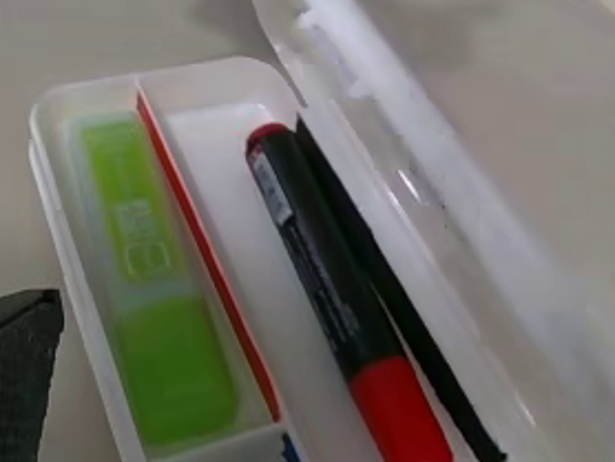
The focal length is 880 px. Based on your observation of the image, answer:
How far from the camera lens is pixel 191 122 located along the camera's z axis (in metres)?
0.304

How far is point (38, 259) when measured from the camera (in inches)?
10.31

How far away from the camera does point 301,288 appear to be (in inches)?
10.40

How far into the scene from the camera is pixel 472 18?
36.2cm

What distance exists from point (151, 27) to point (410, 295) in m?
0.155

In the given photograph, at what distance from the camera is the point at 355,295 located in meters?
0.244

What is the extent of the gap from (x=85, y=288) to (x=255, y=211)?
61 mm

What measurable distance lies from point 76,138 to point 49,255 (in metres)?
0.043

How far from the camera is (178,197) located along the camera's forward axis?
0.882 ft

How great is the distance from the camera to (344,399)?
9.44 inches

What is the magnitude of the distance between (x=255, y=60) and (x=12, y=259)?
0.112m

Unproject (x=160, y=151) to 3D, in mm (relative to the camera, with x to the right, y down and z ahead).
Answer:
(-47, -25, 278)

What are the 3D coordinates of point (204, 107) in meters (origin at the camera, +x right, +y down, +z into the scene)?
(-0.036, -0.044, 0.307)

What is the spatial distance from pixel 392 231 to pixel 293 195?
32 mm

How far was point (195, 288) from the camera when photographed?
9.90 inches

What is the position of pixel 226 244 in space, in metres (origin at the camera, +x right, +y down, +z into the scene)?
(-0.025, 0.004, 0.273)

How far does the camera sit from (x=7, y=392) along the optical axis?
3.32 inches

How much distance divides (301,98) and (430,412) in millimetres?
123
